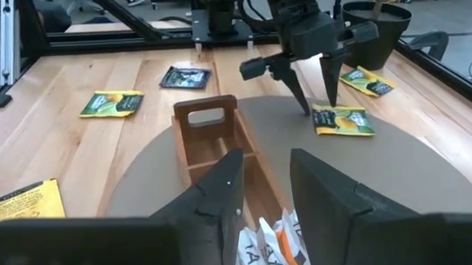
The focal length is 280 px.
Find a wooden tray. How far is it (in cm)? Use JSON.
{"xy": [204, 139], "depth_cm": 34.5}
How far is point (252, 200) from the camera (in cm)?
27.4
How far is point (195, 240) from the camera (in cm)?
3.6
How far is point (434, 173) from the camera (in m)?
0.32
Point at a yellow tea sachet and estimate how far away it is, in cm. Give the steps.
Position in the image: (337, 120)
Endpoints: (312, 119), (368, 121)
Span in pixels = √((368 - 312)² + (121 - 119)²) = 56 px
Physical span ≈ 7.7 cm
Distance = focal length × physical span / span in pixels = 280 × 7.7 / 56 = 38.5 cm
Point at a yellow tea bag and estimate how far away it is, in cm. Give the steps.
Position in the image: (111, 102)
Endpoints: (88, 103), (139, 103)
Span in pixels = 139 - 88 = 51 px
Physical span ≈ 7.6 cm
Distance = focal length × physical span / span in pixels = 280 × 7.6 / 51 = 41.7 cm
